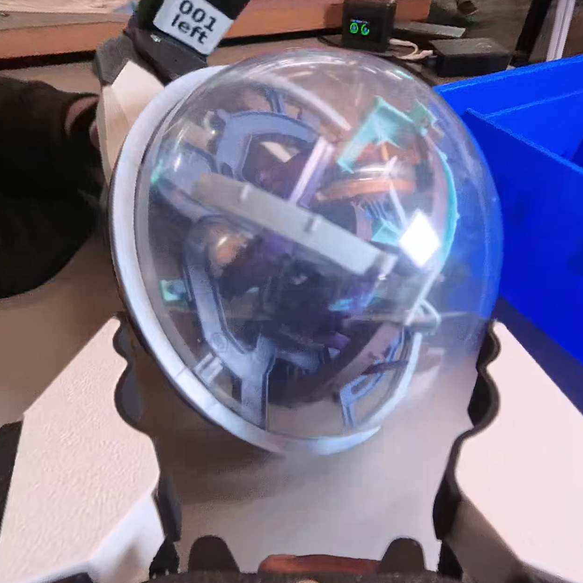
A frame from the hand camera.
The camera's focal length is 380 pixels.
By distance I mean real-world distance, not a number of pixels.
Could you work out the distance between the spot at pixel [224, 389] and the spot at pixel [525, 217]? Just about 20.8 centimeters.
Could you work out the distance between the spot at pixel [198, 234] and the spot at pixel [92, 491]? Just about 7.5 centimeters.
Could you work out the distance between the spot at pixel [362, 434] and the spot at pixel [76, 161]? Just about 30.3 centimeters.
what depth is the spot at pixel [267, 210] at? About 11.3 centimeters.
